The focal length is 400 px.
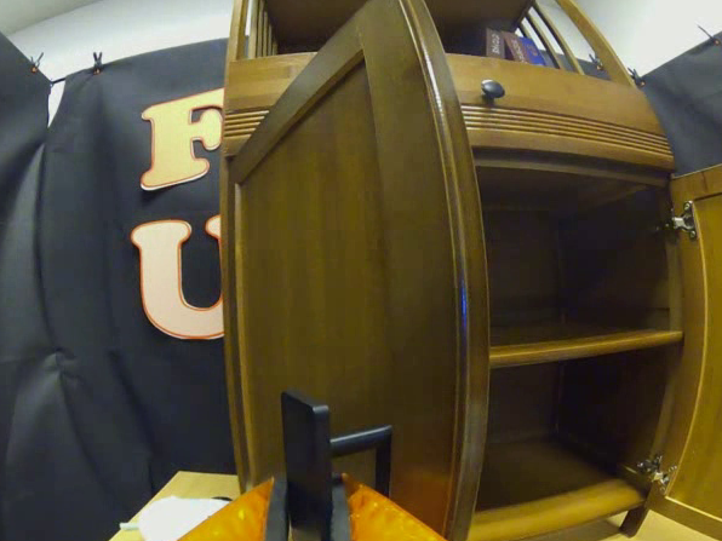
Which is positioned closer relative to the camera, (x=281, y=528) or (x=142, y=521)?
(x=281, y=528)

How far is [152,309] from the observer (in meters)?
0.832

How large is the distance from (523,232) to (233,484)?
2.853ft

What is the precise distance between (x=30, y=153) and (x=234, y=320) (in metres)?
0.957

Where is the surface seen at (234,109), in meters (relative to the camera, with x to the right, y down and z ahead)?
(-0.128, -0.201, 0.370)

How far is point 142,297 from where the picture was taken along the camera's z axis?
836 mm

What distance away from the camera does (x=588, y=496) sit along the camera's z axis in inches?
16.78

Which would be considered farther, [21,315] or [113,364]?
[113,364]

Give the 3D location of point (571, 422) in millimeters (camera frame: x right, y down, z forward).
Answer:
(453, 340, 666)

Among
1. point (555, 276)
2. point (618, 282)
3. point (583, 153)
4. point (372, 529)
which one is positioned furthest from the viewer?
point (555, 276)

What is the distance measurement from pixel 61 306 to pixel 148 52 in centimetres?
91.8

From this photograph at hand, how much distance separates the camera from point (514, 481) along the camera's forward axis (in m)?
0.538

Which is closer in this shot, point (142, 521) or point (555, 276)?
point (142, 521)

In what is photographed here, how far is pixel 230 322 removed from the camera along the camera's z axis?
1.185 ft

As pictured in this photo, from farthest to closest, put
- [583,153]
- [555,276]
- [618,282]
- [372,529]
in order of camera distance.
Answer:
[555,276]
[618,282]
[583,153]
[372,529]

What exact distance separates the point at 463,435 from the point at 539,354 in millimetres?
291

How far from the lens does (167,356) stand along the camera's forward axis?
2.826 feet

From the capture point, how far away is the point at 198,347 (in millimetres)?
857

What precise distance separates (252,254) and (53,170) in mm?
931

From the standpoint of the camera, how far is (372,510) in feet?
0.328

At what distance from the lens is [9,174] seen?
655mm

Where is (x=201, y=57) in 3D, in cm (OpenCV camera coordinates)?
(-43.1, -73.0, 91.1)

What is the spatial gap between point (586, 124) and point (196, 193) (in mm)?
801
